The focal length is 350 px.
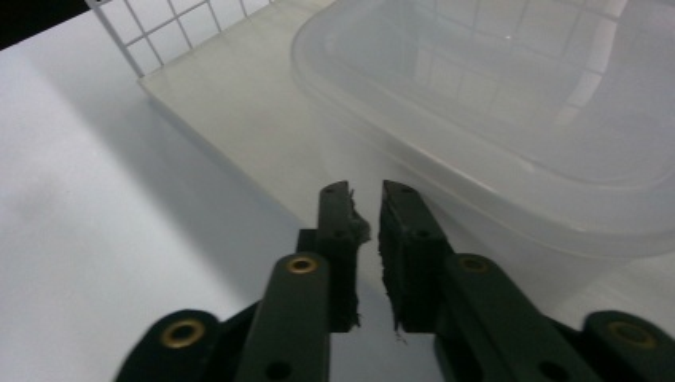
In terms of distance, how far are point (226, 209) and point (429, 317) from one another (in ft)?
0.432

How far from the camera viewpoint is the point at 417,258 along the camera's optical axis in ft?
0.249

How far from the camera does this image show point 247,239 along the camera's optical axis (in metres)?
0.170

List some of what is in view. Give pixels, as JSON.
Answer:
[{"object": "translucent plastic tub", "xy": [510, 120]}]

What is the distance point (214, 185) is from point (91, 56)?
0.647 feet

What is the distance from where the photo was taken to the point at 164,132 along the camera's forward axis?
220mm

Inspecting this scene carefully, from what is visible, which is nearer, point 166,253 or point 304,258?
point 304,258

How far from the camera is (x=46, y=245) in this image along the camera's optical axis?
0.179 metres

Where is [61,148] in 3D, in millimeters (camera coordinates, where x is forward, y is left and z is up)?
(221, 178, 27)

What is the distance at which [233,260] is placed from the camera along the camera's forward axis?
0.164 meters

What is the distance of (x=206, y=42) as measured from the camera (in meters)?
0.254

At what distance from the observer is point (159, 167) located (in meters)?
0.203

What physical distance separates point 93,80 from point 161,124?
9.2 centimetres

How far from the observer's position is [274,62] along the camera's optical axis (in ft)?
0.747

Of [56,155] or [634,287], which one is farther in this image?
[56,155]

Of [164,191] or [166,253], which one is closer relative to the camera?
[166,253]

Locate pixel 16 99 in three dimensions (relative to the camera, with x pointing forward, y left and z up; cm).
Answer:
(25.8, 24.0, 6.8)

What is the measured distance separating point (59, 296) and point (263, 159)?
115mm
